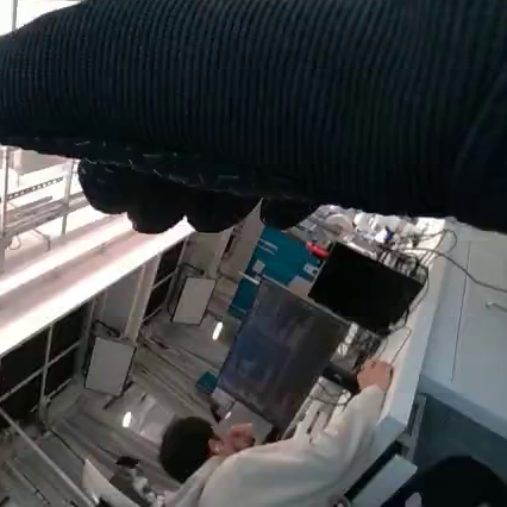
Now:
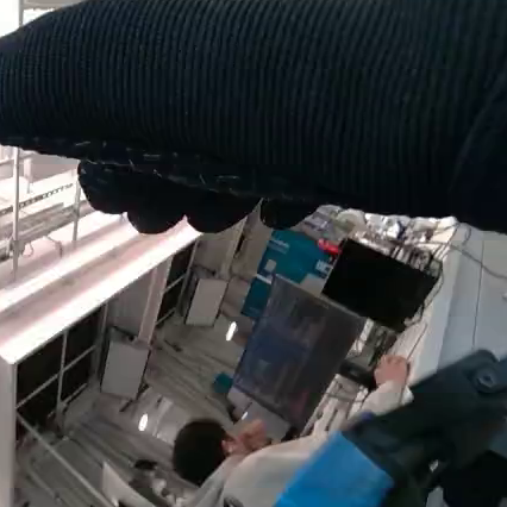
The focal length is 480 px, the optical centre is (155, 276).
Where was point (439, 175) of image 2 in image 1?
on the gripper
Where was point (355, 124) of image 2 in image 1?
on the gripper
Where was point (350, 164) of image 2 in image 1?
on the gripper
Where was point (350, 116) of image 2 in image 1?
on the gripper
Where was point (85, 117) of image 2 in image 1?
on the gripper
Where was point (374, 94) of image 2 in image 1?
on the gripper
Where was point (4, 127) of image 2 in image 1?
on the gripper
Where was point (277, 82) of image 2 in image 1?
on the gripper
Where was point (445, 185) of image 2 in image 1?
on the gripper
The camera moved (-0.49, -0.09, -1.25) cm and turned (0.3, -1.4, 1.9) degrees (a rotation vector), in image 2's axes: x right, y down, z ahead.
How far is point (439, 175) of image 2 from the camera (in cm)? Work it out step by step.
Same point in image 1: it moves with the camera, so can't triangulate
Depth: about 5.5 cm
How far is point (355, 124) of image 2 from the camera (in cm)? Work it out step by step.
Same point in image 1: it moves with the camera, so can't triangulate
Depth: about 5.7 cm
